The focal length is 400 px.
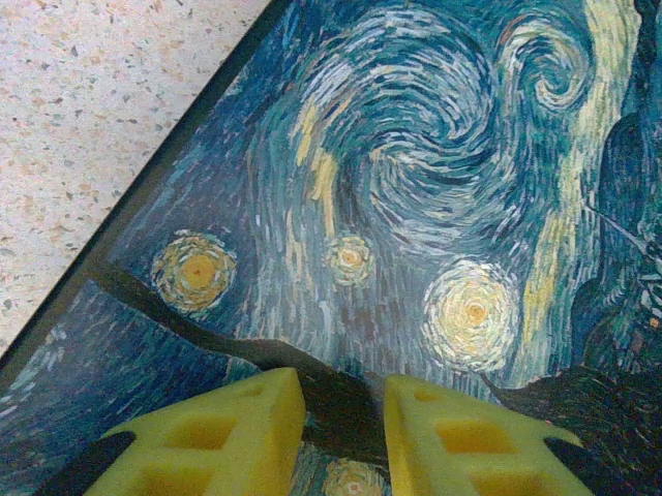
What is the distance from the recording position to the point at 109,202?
15.8 centimetres

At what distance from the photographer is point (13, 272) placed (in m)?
0.146

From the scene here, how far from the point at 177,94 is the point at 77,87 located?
0.123 ft

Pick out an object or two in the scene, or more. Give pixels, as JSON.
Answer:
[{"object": "painted lid", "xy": [414, 186]}]

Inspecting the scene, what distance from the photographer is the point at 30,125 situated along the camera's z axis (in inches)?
5.99

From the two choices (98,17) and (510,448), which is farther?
(98,17)

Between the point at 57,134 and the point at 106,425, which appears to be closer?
the point at 106,425

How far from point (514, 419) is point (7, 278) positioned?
169 millimetres

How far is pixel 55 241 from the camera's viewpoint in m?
0.151

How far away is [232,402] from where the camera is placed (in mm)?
74

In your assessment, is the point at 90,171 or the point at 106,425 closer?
the point at 106,425

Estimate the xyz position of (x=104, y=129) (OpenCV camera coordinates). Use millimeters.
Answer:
(-91, -47, 160)

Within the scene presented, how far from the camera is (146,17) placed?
0.555 ft

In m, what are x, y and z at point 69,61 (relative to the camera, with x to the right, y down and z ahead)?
(-0.104, -0.074, 0.158)

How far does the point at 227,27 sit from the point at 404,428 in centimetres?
18.1

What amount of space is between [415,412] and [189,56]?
0.170 m

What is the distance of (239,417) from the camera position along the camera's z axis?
0.069 m

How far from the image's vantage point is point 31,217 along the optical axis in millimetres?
150
